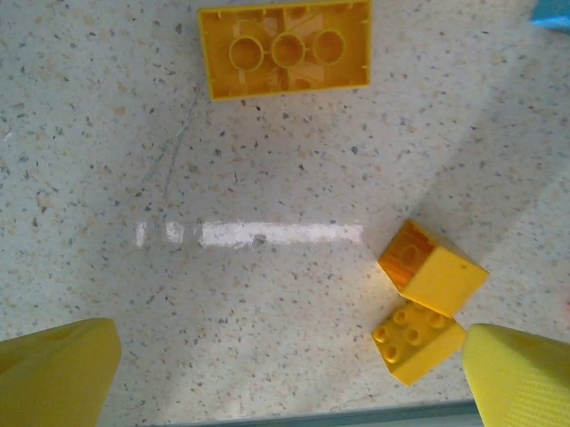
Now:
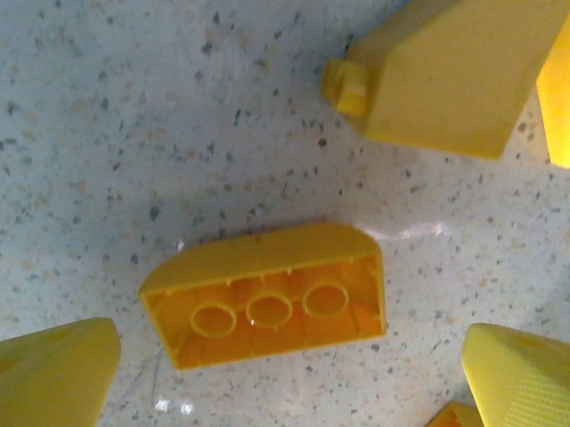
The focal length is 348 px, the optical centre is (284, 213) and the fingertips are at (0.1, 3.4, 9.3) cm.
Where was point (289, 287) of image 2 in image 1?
[304, 30]
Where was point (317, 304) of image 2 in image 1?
[322, 52]
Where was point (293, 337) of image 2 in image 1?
[301, 83]
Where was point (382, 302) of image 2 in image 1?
[368, 52]
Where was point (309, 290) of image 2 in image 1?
[318, 35]
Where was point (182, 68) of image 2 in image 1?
out of view
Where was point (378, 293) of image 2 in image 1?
[366, 42]
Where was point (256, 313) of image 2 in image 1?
[278, 53]
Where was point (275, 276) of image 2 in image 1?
[296, 15]
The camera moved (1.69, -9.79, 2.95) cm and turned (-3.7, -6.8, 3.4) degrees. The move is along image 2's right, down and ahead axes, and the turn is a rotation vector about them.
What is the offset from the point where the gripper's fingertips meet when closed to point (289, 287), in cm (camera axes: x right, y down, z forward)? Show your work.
Same point in image 1: (304, 30)
Lens distortion: small
Without the rotation = (304, 30) rotated by (3.7, 6.8, -3.4) degrees = (335, -4)
Disparity in y = -4 - 287 = -291 px
Pixels from centre = -4 - 213 = -217 px
Depth = (focal length × move down - pixels from centre × move ahead) / disparity = (348 × (-9.79) - (-217) × 2.95) / (-291) = (-3406.92 - (-640.15)) / (-291) = -2766.77 / (-291) = 9.5 cm
Right of the camera = (x - centre x) × depth / focal length = (289 - 284) × 9.5 / 348 = 0.1 cm
Down from the camera = (y - centre y) × depth / focal length = (287 - 213) × 9.5 / 348 = 2.0 cm
Offset = (right, down, depth) - fingertips = (0.1, 2.0, 9.5) - (0.1, 3.4, 9.3) = (0.0, -1.4, 0.2) cm
Is that point where the fingertips would close? maybe
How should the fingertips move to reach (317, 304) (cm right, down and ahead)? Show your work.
Same point in image 1: (322, 52)
Lens distortion: small
Without the rotation = (322, 52) rotated by (3.7, 6.8, -3.4) degrees = (356, 17)
Disparity in y = 17 - 304 = -287 px
Pixels from centre = 17 - 213 = -196 px
Depth = (focal length × move down - pixels from centre × move ahead) / disparity = (348 × (-9.79) - (-196) × 2.95) / (-287) = (-3406.92 - (-578.2)) / (-287) = -2828.72 / (-287) = 9.9 cm
Right of the camera = (x - centre x) × depth / focal length = (317 - 284) × 9.9 / 348 = 0.9 cm
Down from the camera = (y - centre y) × depth / focal length = (304 - 213) × 9.9 / 348 = 2.6 cm
Offset = (right, down, depth) - fingertips = (0.9, 2.6, 9.9) - (0.1, 3.4, 9.3) = (0.8, -0.8, 0.6) cm
Is that point where the fingertips would close? maybe
